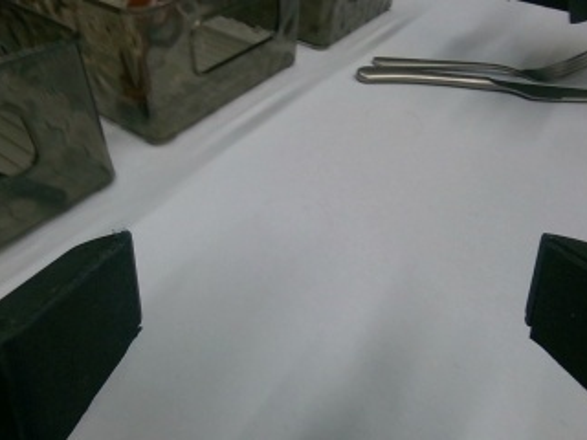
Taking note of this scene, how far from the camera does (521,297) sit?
0.18 meters

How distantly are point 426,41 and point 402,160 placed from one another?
192 mm

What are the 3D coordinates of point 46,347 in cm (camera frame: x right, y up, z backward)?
(-3.7, -1.9, -6.0)

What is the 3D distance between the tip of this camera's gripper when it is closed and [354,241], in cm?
8.9

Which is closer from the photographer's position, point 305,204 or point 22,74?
point 22,74

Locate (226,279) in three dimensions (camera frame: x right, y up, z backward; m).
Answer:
(-0.030, -0.027, -0.179)

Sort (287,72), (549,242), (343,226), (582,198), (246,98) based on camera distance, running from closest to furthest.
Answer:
(549,242)
(343,226)
(582,198)
(246,98)
(287,72)

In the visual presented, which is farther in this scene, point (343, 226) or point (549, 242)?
point (343, 226)

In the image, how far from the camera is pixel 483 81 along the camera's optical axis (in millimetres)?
315

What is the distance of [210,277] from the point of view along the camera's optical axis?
179 millimetres

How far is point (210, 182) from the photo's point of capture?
221 mm

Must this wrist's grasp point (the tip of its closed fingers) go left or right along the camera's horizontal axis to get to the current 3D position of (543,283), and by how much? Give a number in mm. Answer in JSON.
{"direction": "right", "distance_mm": 41}

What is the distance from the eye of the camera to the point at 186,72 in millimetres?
225

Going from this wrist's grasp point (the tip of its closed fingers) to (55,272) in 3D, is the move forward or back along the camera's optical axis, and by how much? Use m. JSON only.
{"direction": "back", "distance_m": 0.044}

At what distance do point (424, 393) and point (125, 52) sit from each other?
210 millimetres

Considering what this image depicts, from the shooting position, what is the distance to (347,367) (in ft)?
0.51

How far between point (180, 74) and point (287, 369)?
16.8 cm

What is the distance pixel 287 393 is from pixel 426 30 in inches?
14.84

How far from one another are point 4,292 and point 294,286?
0.399 ft

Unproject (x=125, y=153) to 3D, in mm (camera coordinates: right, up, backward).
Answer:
(-98, 39, -232)

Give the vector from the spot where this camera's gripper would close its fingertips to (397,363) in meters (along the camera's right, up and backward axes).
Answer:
(0.031, -0.050, -0.044)

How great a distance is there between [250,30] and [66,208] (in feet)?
0.62

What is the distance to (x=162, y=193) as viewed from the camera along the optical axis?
0.697 feet

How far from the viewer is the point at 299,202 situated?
215mm

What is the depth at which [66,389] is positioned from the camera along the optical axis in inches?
2.53

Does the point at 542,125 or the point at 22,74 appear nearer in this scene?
the point at 22,74

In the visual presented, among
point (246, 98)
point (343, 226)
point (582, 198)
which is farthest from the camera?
point (246, 98)
